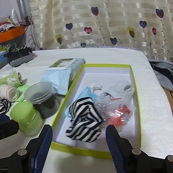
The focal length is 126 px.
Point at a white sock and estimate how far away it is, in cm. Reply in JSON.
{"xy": [121, 90], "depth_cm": 24.0}
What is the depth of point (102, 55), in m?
0.514
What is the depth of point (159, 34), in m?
0.625
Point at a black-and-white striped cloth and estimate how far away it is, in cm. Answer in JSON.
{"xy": [84, 122], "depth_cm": 19.8}
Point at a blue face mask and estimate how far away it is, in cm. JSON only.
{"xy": [87, 92], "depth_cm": 28.0}
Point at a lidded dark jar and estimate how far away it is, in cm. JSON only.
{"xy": [43, 100], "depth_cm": 25.0}
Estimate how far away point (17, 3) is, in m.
0.735
